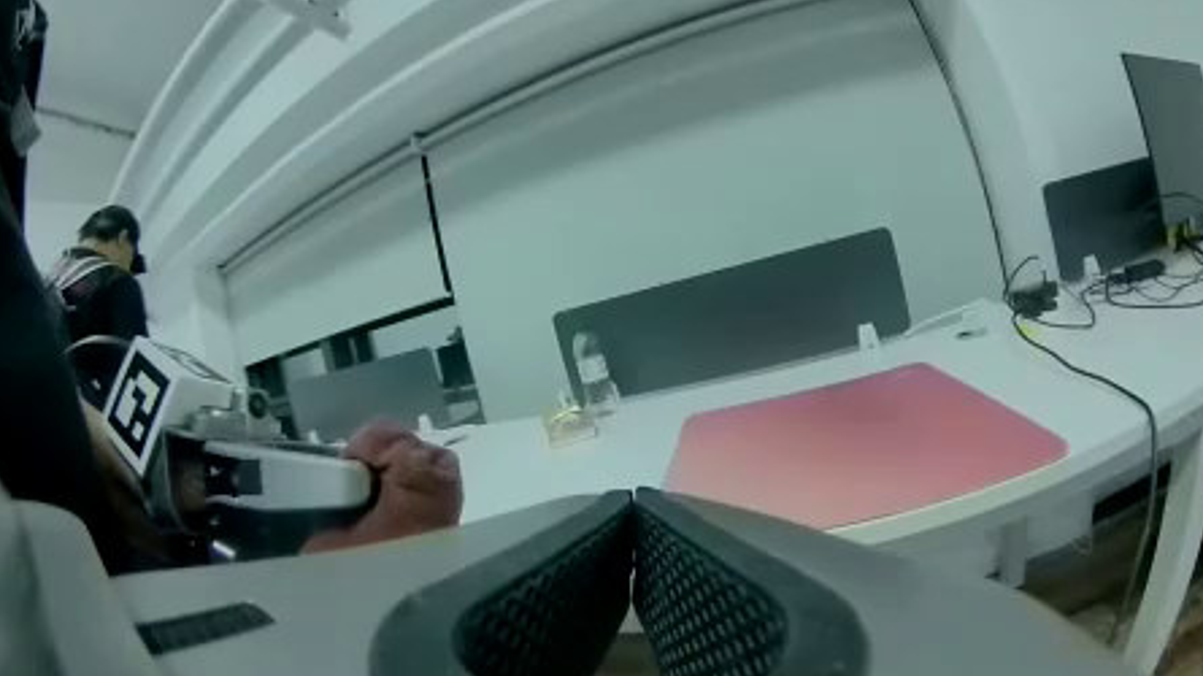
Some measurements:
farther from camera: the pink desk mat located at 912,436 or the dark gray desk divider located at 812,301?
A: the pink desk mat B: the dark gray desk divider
B
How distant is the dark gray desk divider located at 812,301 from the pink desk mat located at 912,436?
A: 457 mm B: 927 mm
A
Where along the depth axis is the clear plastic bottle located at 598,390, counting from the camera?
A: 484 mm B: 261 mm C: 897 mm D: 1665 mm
C
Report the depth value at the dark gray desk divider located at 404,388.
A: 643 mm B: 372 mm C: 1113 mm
C
